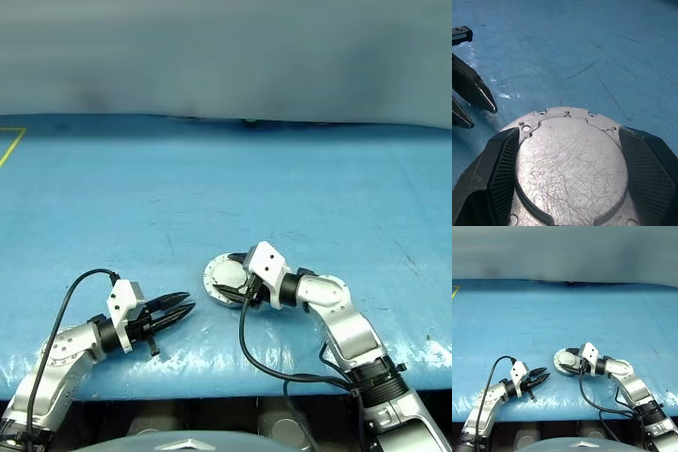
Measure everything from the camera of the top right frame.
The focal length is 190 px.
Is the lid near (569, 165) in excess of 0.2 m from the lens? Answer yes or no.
No
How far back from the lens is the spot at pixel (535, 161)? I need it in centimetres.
About 9.2 cm.
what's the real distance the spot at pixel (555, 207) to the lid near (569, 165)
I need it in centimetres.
It's about 2.1 cm.
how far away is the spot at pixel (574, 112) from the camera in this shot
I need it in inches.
It's about 5.0 in away.
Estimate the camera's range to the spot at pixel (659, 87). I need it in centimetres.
21.6 cm, roughly.
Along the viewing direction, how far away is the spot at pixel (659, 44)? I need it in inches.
11.5 in from the camera.
